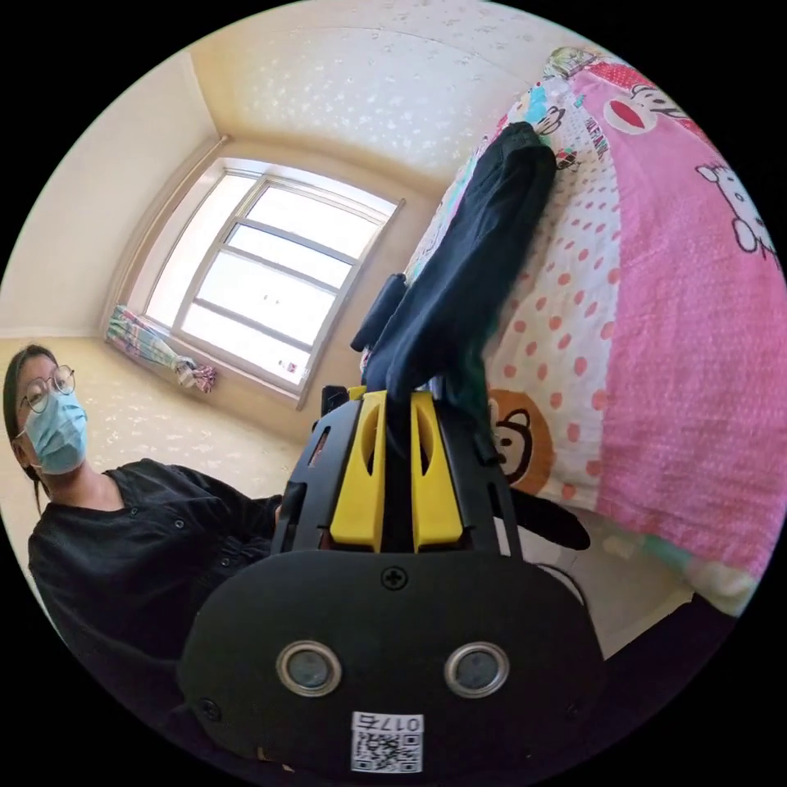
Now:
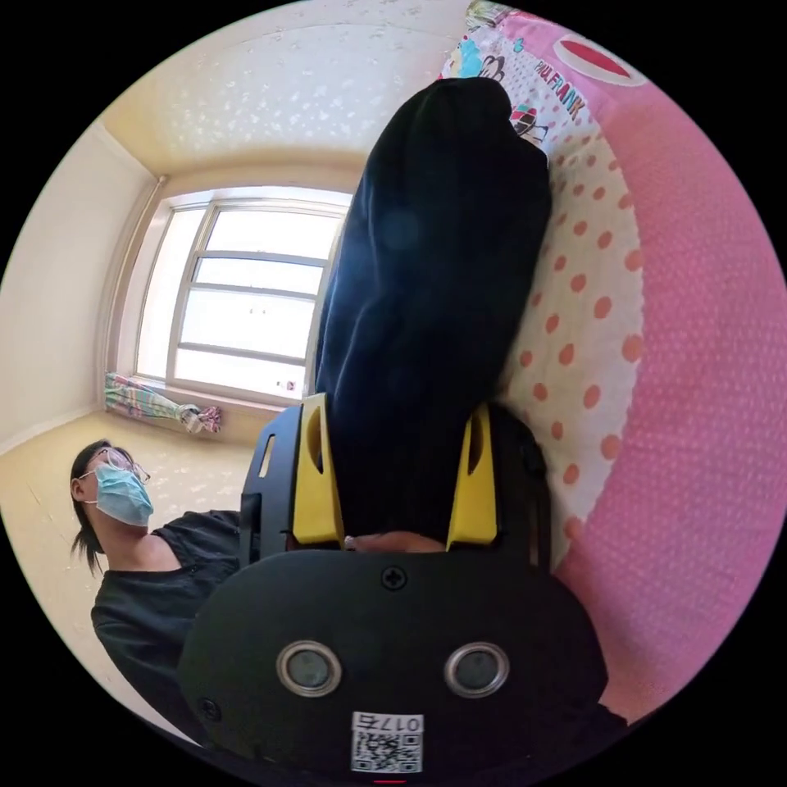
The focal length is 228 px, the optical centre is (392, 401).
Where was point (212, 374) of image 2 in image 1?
[218, 336]
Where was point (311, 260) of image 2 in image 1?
[342, 256]
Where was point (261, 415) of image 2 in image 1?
[255, 388]
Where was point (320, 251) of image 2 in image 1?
[353, 250]
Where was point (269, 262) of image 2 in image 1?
[302, 247]
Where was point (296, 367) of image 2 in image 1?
[301, 352]
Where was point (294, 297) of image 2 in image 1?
[316, 286]
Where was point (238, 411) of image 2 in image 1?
[233, 378]
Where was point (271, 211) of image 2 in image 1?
[317, 200]
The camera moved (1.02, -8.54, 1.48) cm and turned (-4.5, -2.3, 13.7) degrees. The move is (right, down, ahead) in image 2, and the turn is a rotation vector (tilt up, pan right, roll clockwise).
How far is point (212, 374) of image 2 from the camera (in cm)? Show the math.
In image 1: (218, 336)
Lens distortion: too large to triangulate
Depth by eye ≈ 161.4 cm
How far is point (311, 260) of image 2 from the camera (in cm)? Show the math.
In image 1: (342, 256)
Lens distortion: too large to triangulate
Depth by eye ≈ 159.9 cm
